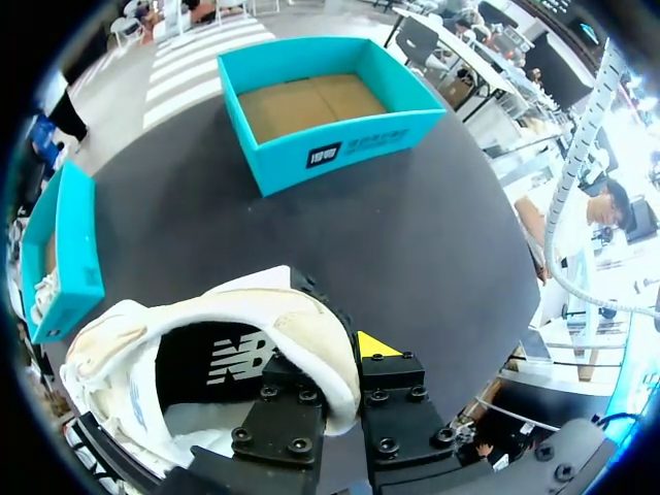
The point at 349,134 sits 28.9 centimeters from the camera.
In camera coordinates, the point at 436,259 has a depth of 42.4 centimeters.
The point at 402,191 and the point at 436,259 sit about 15.8 centimeters from each other.
